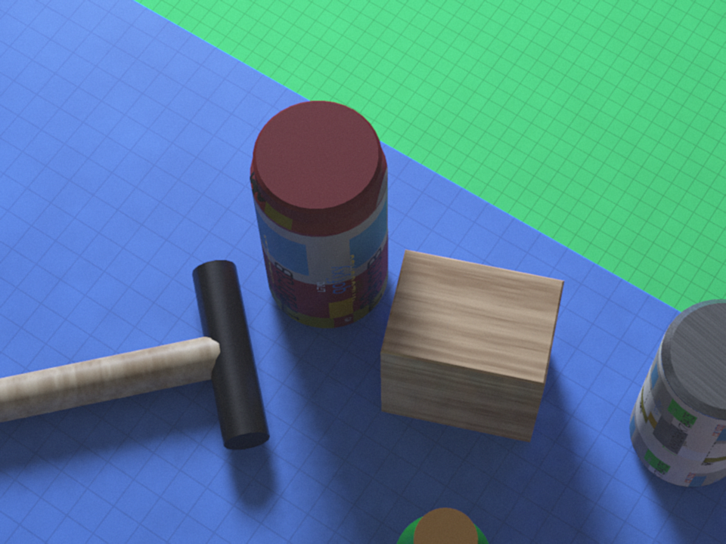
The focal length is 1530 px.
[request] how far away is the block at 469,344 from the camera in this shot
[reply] 80.3 cm.
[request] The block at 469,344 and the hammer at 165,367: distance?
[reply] 18.5 cm.
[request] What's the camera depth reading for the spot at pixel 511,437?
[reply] 87.8 cm.
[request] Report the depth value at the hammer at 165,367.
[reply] 87.6 cm.
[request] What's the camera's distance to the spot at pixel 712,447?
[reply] 79.8 cm.
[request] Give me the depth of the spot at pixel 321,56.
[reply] 195.1 cm.
